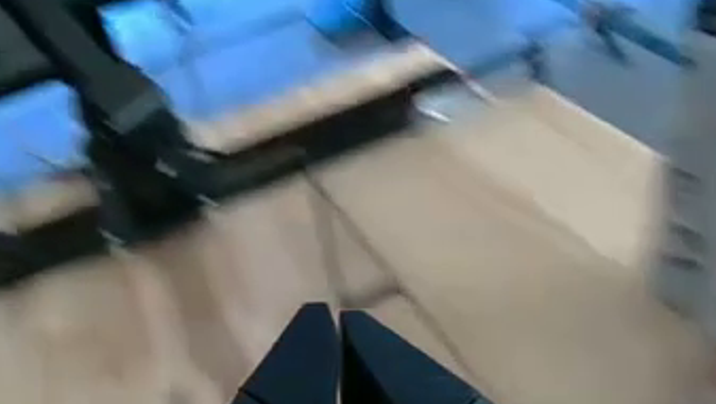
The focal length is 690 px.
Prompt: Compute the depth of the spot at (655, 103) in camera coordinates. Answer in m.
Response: The estimated depth of the spot at (655, 103) from the camera is 2.18 m.

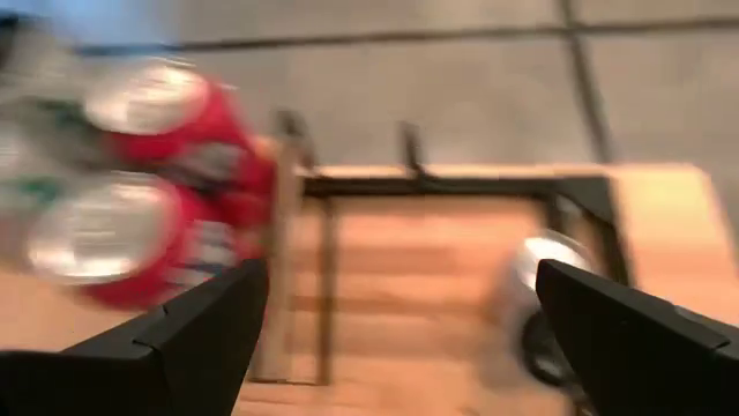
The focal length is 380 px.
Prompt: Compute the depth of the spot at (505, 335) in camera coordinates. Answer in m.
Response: The estimated depth of the spot at (505, 335) from the camera is 0.37 m.

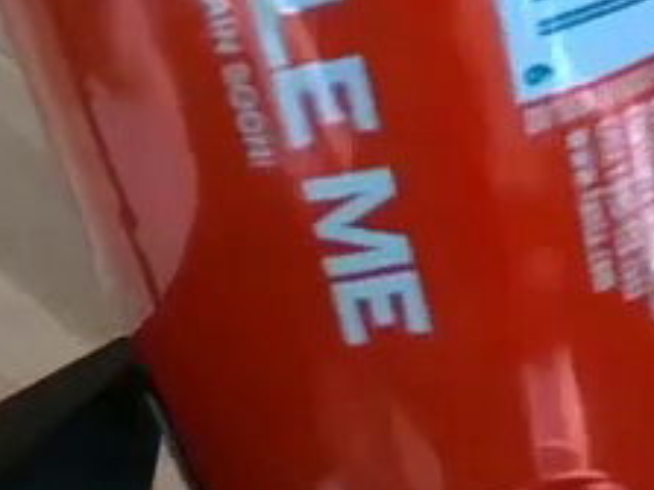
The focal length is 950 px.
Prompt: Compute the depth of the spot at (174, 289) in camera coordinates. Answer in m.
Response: The estimated depth of the spot at (174, 289) from the camera is 0.08 m.

